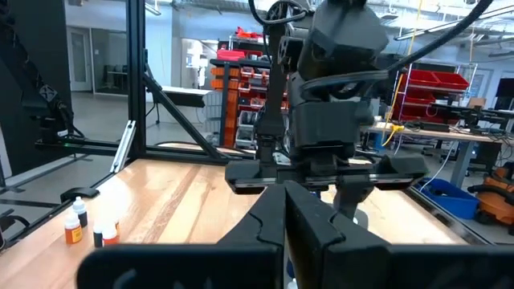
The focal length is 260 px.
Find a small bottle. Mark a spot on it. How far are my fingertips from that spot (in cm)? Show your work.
Where the fingertips would meet: pixel (283, 190), depth ≈ 10.9 cm
Small bottle: pixel (72, 225), depth ≈ 36.4 cm
Forward = object depth - fingertip depth = 36.4 - 10.9 = 25.5 cm
Right of the fingertips ≈ -27.3 cm
Down from the fingertips ≈ 9.4 cm
Distance = sqrt(forward^2 + right^2 + down^2) = sqrt(25.5^2 + (-27.3)^2 + 9.4^2) = 38.5 cm
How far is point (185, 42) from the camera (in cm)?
469.6
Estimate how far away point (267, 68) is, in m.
2.21
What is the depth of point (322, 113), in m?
0.21
